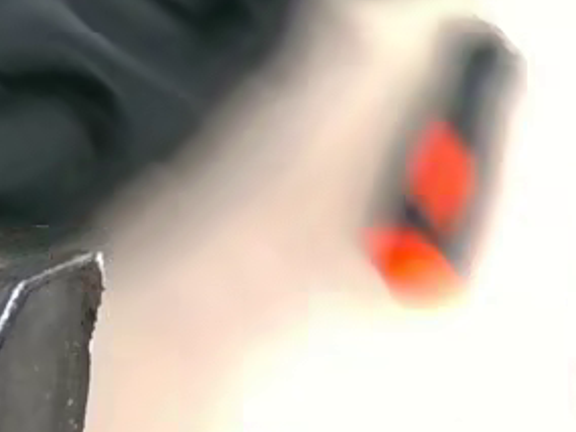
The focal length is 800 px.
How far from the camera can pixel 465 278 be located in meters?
0.228

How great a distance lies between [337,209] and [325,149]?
22 mm

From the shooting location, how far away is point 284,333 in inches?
8.67

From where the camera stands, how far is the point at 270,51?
10.11 inches

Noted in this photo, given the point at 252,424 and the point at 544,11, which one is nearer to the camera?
the point at 252,424

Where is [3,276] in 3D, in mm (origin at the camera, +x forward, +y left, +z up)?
(83, 29, -6)

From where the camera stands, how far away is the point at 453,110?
0.793 feet

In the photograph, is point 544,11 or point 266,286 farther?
point 544,11

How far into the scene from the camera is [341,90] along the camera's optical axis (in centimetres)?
26.1

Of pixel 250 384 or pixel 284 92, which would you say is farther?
pixel 284 92

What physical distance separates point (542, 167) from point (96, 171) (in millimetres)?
133

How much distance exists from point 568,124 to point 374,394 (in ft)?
0.360

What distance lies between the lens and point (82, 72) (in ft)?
0.776

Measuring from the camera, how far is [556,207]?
9.45 inches

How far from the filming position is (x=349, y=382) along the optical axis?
0.214 m

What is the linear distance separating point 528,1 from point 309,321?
0.141 metres

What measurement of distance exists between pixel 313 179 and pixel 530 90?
78mm

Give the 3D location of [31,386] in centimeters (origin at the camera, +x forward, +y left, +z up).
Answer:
(7.4, 2.4, -1.6)

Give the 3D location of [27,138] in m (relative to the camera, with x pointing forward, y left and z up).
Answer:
(0.231, 0.074, 0.022)

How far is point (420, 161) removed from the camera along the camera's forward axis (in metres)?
0.235

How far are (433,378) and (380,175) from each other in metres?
0.065
